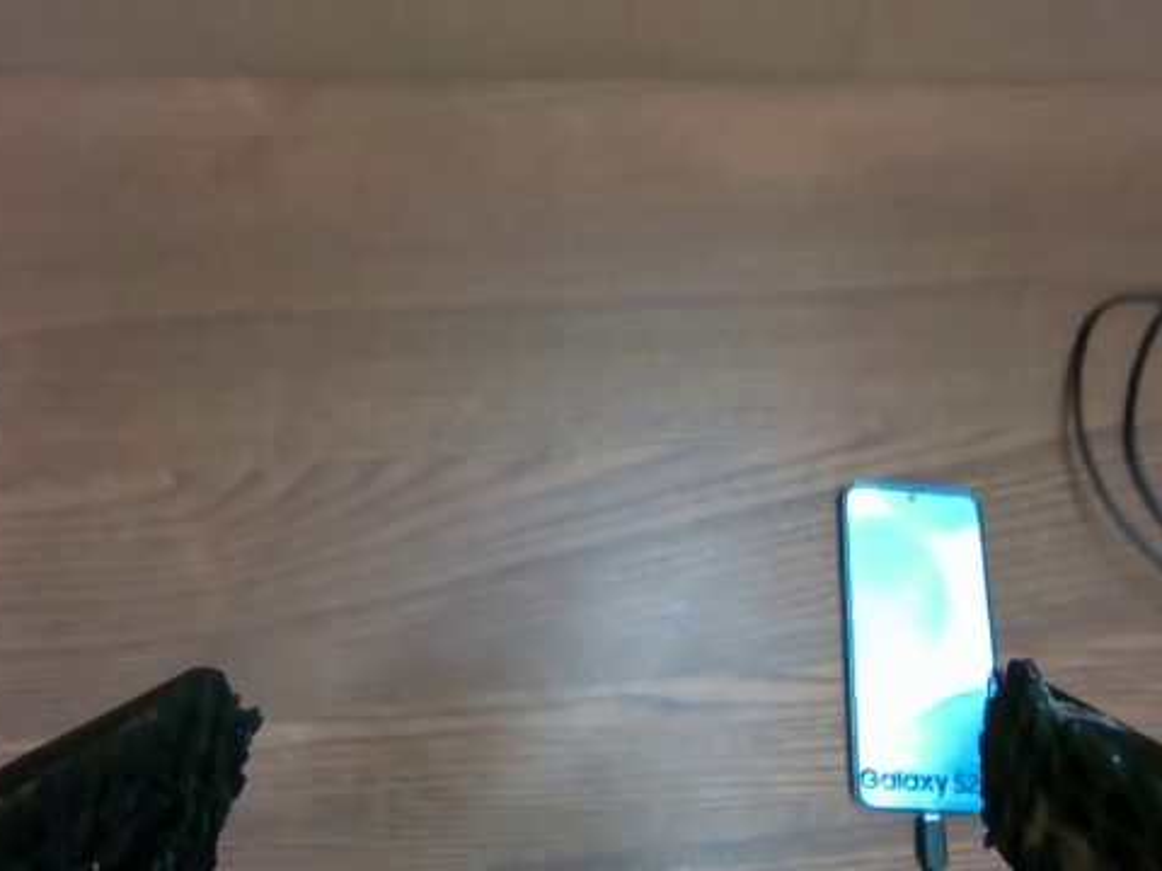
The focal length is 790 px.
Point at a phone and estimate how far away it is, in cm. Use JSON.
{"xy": [916, 552], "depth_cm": 40.7}
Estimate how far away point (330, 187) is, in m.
0.458
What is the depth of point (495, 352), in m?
0.432
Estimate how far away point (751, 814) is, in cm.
36.4
